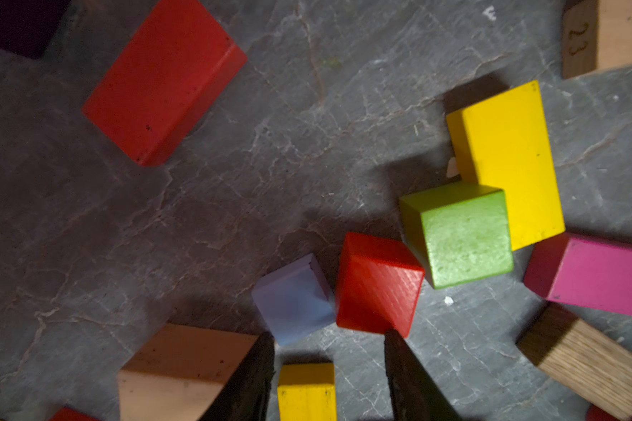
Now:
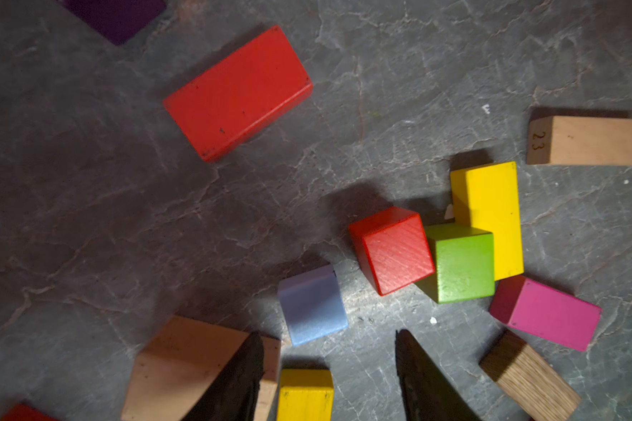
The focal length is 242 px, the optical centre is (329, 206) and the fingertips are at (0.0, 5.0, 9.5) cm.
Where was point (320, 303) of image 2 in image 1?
[301, 299]
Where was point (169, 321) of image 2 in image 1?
[159, 330]
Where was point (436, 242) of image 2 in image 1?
[421, 214]
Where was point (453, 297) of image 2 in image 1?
[454, 279]
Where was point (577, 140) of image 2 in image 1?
out of view
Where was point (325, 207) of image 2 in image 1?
[293, 190]
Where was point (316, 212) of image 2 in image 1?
[285, 198]
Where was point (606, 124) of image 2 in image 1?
out of view
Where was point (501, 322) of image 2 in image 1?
[539, 295]
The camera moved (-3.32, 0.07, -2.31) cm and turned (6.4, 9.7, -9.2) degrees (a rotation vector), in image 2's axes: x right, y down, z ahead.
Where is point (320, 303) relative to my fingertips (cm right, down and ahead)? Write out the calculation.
Match in image 1: (301, 299)
Lens distortion: small
With the camera's turn undone = (301, 299) rotated by (-6.4, -9.7, 9.2) degrees = (237, 326)
Shift in x = 237 - 320 = -83 px
Pixels from centre = 237 - 329 = -92 px
Depth = (focal length * move right - pixels from centre * move ahead) / shift = (242 * (-3.32) - (-92) * (-2.31)) / (-83) = (-803.44 - 212.52) / (-83) = -1015.96 / (-83) = 12.2 cm
Right of the camera ≈ -0.4 cm
Down from the camera ≈ 4.7 cm
Offset = (right, down, depth) - fingertips = (-0.4, 4.7, 12.2) - (0.0, 5.0, 9.5) = (-0.4, -0.3, 2.7) cm
Between the fingers? no
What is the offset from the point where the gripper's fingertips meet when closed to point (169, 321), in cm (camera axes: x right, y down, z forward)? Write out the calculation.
Match in image 1: (159, 330)
Lens distortion: small
With the camera's turn undone = (159, 330) rotated by (-6.4, -9.7, 9.2) degrees = (47, 351)
Shift in x = 47 - 169 = -122 px
Pixels from centre = 47 - 329 = -282 px
Depth = (focal length * move right - pixels from centre * move ahead) / shift = (242 * (-3.32) - (-282) * (-2.31)) / (-122) = (-803.44 - 651.42) / (-122) = -1454.86 / (-122) = 11.9 cm
Right of the camera ≈ -7.9 cm
Down from the camera ≈ 5.3 cm
Offset = (right, down, depth) - fingertips = (-7.9, 5.3, 11.9) - (0.0, 5.0, 9.5) = (-7.9, 0.3, 2.4) cm
Between the fingers? no
